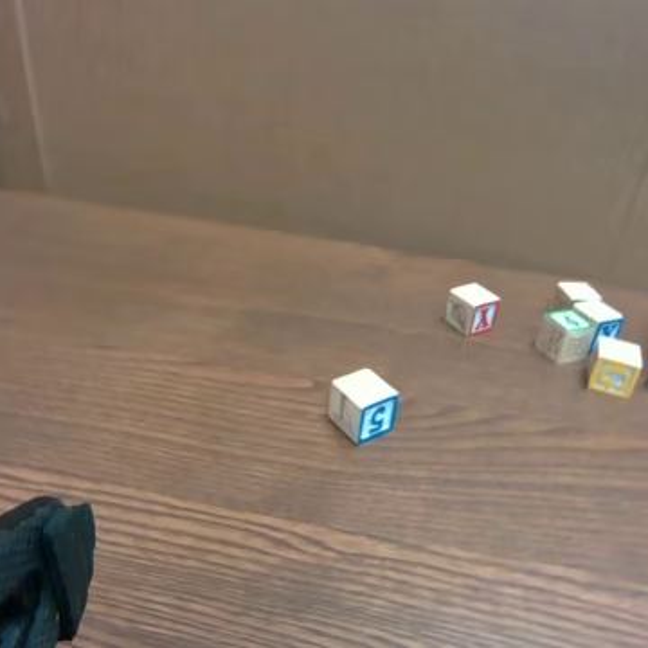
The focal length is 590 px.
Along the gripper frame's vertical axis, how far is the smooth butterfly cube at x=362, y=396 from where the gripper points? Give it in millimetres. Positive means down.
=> 119
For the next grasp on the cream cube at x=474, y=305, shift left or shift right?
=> right
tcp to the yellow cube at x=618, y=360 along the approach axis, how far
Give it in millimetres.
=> 295
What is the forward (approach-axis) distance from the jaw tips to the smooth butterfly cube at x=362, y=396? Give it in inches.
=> 8.8
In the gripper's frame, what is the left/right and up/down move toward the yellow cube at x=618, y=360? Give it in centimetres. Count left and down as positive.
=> (-18.3, 13.5)
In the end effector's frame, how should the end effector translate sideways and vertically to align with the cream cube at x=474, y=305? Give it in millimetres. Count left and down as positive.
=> (-89, 119)
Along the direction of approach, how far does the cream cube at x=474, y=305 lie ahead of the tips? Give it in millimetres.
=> 357
